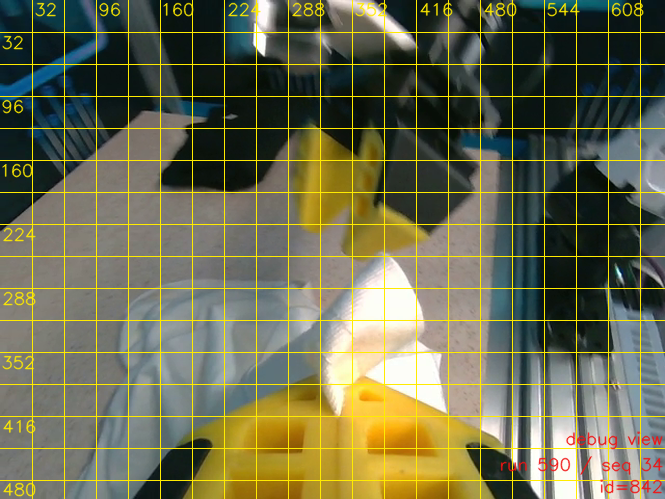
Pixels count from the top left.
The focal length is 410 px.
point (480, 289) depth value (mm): 480
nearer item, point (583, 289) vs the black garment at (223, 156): point (583, 289)
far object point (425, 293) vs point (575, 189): point (425, 293)
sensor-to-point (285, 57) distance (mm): 181
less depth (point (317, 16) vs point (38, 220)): point (317, 16)
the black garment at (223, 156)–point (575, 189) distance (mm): 464
